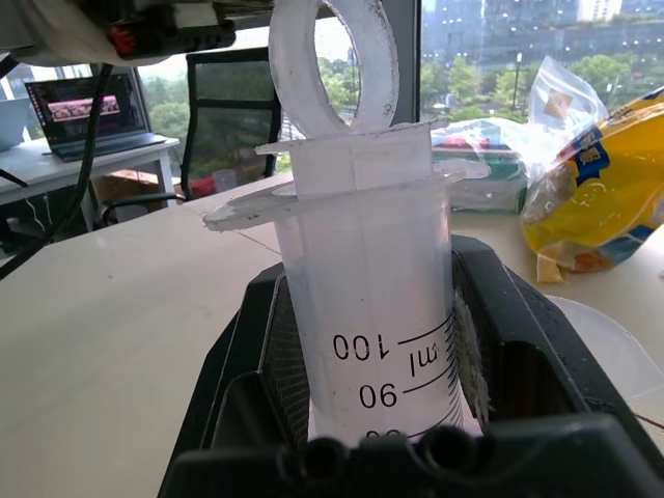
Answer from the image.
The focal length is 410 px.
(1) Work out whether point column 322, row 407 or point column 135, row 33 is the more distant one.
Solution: point column 135, row 33
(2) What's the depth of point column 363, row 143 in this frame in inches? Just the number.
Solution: 2.7
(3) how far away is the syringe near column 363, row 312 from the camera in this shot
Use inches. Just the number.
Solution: 2.9
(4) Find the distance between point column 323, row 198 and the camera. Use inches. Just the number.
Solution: 2.7
